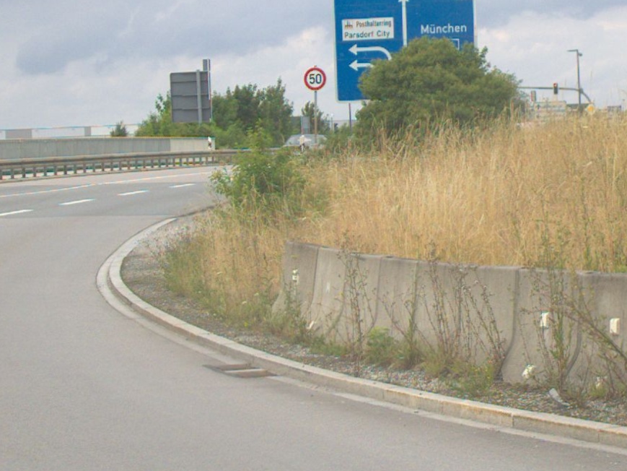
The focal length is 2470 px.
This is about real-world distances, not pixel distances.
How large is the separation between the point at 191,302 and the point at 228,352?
502 cm

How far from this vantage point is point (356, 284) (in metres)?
20.7

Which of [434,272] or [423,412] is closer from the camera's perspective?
[423,412]

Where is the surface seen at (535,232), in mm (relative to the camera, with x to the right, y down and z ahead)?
(1750, -20, 19474)

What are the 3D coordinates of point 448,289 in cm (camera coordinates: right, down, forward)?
(98, 39, 1808)

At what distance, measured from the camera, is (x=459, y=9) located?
201ft

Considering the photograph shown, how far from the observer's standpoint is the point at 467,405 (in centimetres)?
1522

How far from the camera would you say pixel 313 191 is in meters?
32.8

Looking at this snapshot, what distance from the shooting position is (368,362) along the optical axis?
739 inches

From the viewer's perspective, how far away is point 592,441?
1348 cm

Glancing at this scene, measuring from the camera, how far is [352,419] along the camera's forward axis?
594 inches

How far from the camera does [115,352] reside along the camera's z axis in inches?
832

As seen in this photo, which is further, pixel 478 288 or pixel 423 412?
pixel 478 288

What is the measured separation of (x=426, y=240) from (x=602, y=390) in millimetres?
6694

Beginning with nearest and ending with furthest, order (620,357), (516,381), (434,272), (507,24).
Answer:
(620,357)
(516,381)
(434,272)
(507,24)

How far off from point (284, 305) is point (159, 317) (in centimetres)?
221

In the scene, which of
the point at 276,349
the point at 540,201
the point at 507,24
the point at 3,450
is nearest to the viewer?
the point at 3,450

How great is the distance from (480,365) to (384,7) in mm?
45745

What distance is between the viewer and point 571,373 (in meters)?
14.8

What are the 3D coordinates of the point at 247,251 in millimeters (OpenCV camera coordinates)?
(-742, 168, 27628)

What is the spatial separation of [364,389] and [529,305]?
53.9 inches

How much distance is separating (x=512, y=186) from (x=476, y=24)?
1516 inches

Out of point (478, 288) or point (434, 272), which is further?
point (434, 272)
